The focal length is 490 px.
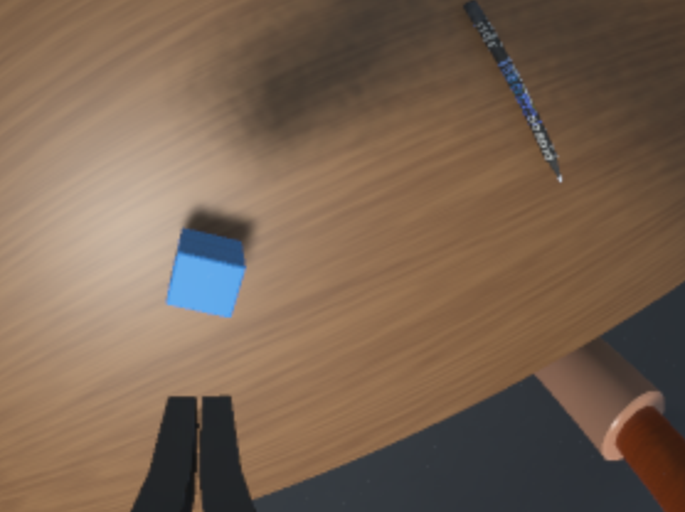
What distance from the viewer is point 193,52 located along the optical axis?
0.237 metres

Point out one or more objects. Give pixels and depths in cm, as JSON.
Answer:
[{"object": "block", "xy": [205, 274], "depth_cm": 23.9}, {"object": "pen", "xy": [513, 82], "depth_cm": 28.0}]

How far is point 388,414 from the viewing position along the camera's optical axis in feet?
1.176

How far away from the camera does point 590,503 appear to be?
214.4 centimetres

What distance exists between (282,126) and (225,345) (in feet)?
0.469

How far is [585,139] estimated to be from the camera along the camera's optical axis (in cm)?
31.5

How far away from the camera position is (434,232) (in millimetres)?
311

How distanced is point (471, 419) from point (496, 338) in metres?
1.423

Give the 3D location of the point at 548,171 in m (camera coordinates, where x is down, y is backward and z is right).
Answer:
(-0.060, -0.317, 0.143)

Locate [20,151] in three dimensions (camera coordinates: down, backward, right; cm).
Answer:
(-6.5, -22.8, -17.6)

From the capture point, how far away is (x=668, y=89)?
0.320 meters

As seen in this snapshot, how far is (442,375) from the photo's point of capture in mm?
357

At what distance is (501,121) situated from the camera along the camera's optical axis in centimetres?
29.6

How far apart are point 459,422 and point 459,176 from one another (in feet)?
4.936
